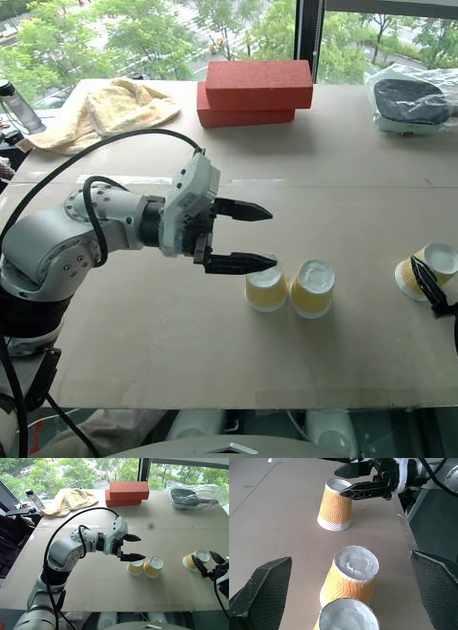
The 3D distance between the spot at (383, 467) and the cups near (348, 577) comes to 19.0 cm.
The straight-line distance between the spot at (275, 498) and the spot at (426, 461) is 31.8 cm.
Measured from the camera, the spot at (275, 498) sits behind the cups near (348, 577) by 22.5 cm.
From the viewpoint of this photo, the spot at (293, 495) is 41.9 cm away.
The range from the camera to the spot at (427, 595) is 8.1 cm.
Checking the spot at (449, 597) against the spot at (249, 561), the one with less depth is the spot at (449, 597).
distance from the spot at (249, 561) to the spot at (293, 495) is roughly 21.5 cm
